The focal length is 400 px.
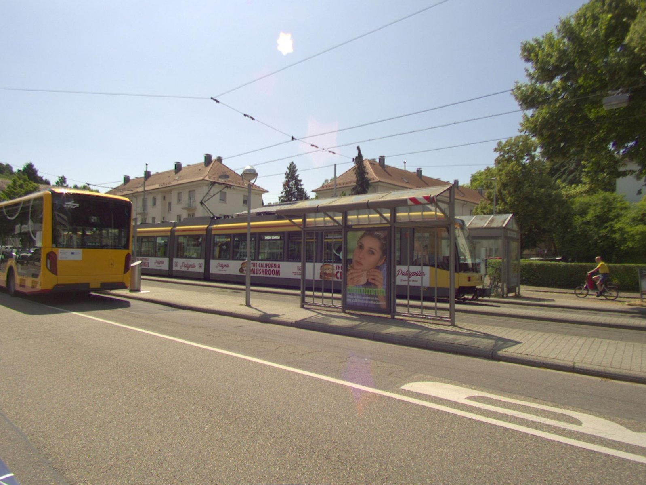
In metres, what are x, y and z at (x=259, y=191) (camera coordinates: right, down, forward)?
(-9.02, -7.00, 56.12)

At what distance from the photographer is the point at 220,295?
49.8 ft

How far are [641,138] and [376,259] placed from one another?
1426 cm

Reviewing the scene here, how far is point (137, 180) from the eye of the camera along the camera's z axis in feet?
225

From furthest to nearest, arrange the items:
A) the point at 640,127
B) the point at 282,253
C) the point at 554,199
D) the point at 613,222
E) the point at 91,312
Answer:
the point at 554,199
the point at 613,222
the point at 282,253
the point at 640,127
the point at 91,312

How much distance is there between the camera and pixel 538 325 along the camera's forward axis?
9.67m

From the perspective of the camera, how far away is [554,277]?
22.7 m

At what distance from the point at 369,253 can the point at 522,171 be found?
40.2 m

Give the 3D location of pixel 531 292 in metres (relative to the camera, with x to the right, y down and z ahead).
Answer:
(10.62, 2.46, 21.54)

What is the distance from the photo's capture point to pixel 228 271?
19.1 metres

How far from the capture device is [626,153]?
57.8ft

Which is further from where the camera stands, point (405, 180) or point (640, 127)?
point (405, 180)

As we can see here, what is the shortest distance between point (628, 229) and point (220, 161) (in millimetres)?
46356

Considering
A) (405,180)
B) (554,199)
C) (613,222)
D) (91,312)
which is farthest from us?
(405,180)

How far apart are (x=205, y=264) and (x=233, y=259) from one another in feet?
7.11

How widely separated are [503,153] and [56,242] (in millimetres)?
44205

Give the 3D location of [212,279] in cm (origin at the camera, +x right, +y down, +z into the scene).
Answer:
(-559, 182, 1991)

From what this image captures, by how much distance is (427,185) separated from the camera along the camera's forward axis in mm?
62681

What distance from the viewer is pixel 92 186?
23256 millimetres

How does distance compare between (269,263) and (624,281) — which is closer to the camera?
(269,263)

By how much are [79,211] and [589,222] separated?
41.7 metres

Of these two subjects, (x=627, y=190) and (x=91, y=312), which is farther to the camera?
(x=627, y=190)

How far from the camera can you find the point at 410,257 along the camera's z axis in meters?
8.74
